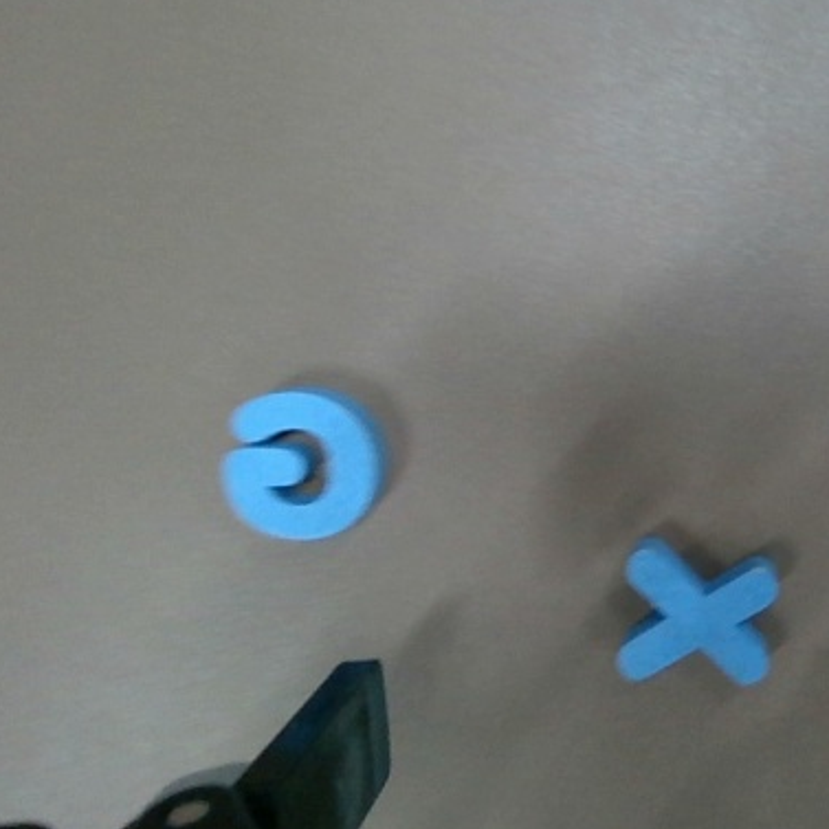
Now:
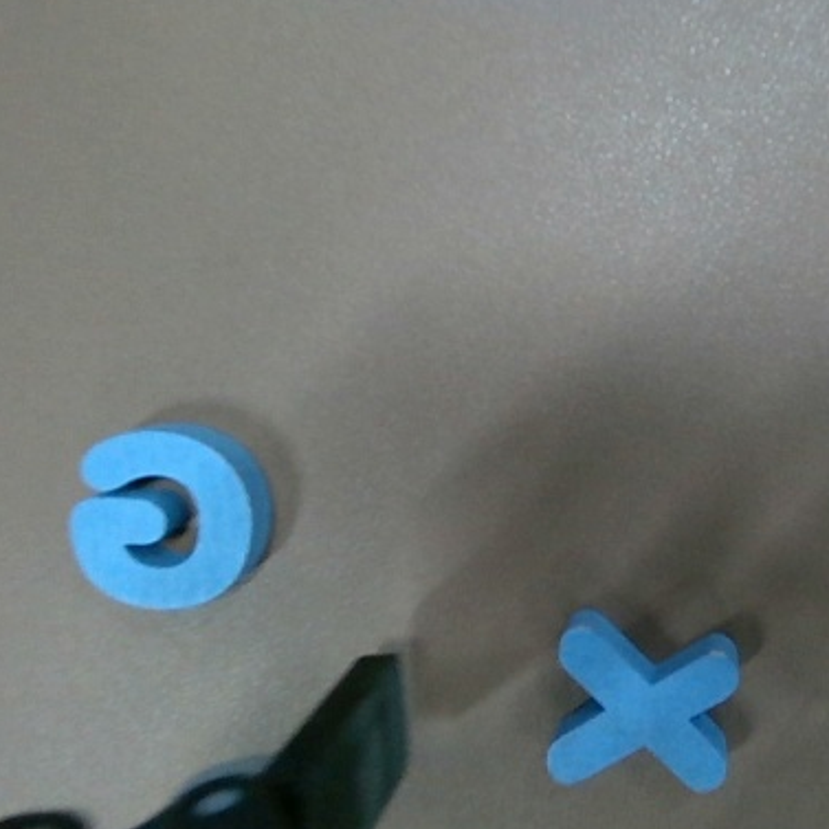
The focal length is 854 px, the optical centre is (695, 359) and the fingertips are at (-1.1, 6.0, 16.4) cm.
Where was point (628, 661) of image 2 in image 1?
[684, 578]
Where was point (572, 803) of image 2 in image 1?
[639, 696]
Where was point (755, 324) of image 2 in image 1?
[786, 298]
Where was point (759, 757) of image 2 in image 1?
[795, 656]
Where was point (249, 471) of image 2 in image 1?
[371, 425]
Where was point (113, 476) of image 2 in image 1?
[258, 429]
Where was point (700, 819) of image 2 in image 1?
[746, 708]
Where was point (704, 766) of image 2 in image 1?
[749, 664]
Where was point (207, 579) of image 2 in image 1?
[335, 514]
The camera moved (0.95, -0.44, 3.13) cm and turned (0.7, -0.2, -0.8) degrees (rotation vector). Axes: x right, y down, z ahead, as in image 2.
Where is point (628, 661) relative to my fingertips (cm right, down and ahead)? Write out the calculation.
Match in image 1: (684, 578)
Lens distortion: small
With the camera's turn undone = (684, 578) rotated by (-0.7, 0.2, 0.8) degrees = (684, 589)
Parallax in y = 589 - 661 = -72 px
Pixels from centre = 589 - 359 = 230 px
Depth = (focal length × move down - pixels from centre × move ahead) / parallax = (854 × (-0.44) - 230 × 3.13) / (-72) = (-375.76 - 719.9) / (-72) = -1095.66 / (-72) = 15.2 cm
Right of the camera = (x - centre x) × depth / focal length = (628 - 695) × 15.2 / 854 = -1.2 cm
Down from the camera = (y - centre y) × depth / focal length = (661 - 359) × 15.2 / 854 = 5.4 cm
Offset = (right, down, depth) - fingertips = (-1.2, 5.4, 15.2) - (-1.1, 6.0, 16.4) = (-0.1, -0.6, -1.2) cm
Between the fingers? yes
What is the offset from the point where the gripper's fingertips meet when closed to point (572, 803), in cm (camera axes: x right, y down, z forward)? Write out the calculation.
Match in image 1: (639, 696)
Lens distortion: small
With the camera's turn undone = (639, 696) rotated by (-0.7, 0.2, 0.8) degrees = (637, 707)
Parallax in y = 707 - 803 = -96 px
Pixels from centre = 707 - 359 = 348 px
Depth = (focal length × move down - pixels from centre × move ahead) / parallax = (854 × (-0.44) - 348 × 3.13) / (-96) = (-375.76 - 1089.24) / (-96) = -1465 / (-96) = 15.3 cm
Right of the camera = (x - centre x) × depth / focal length = (572 - 695) × 15.3 / 854 = -2.2 cm
Down from the camera = (y - centre y) × depth / focal length = (803 - 359) × 15.3 / 854 = 8.0 cm
Offset = (right, down, depth) - fingertips = (-2.2, 8.0, 15.3) - (-1.1, 6.0, 16.4) = (-1.1, 2.0, -1.1) cm
Between the fingers? no
